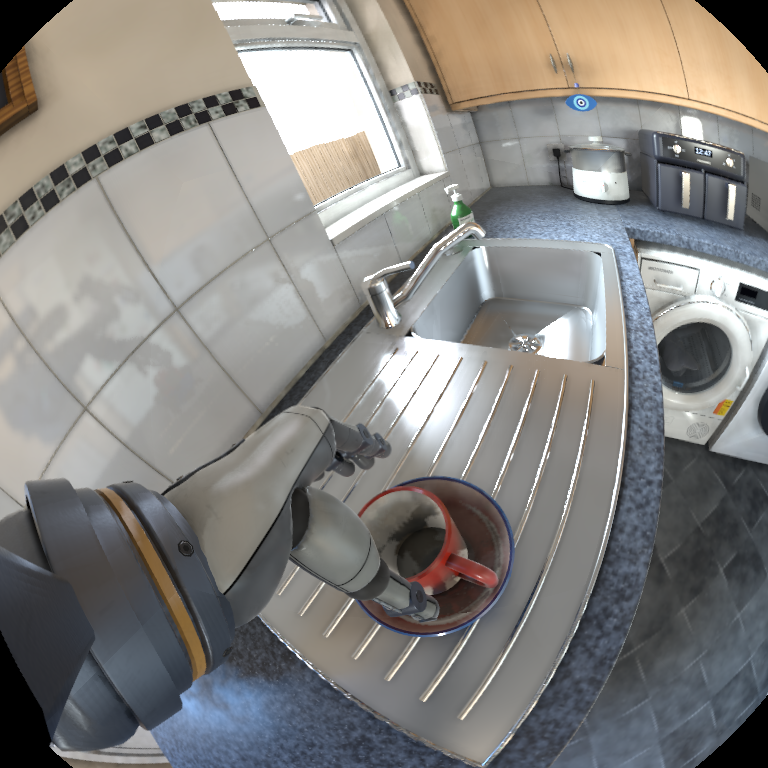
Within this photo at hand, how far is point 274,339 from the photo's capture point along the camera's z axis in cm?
50.7

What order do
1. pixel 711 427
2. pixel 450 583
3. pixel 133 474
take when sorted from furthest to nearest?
pixel 711 427 > pixel 133 474 > pixel 450 583

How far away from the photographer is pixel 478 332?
71.9cm

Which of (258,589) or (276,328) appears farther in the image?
(276,328)

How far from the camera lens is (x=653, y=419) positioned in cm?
25.7

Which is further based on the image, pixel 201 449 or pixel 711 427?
pixel 711 427

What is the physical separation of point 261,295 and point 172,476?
340mm

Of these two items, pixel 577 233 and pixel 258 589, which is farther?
pixel 577 233

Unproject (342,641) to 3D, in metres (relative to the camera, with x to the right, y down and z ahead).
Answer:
(-0.042, 0.258, 0.218)

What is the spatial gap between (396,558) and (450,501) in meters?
0.08

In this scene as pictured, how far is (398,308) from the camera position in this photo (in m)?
0.61

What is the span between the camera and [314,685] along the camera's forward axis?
0.19 meters

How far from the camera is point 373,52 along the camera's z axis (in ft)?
1.89

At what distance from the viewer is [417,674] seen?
17.7 centimetres

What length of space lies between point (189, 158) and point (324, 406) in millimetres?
467

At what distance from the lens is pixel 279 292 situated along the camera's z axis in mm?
494

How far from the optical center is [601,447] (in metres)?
0.27

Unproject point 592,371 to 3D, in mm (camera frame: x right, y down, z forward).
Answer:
(284, -17, 337)

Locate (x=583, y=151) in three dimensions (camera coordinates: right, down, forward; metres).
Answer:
(0.699, -0.815, 0.647)

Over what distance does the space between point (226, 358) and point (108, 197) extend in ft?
1.06

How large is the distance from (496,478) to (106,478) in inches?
20.95

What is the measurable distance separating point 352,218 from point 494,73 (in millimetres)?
846

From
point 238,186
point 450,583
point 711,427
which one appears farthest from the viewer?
point 711,427
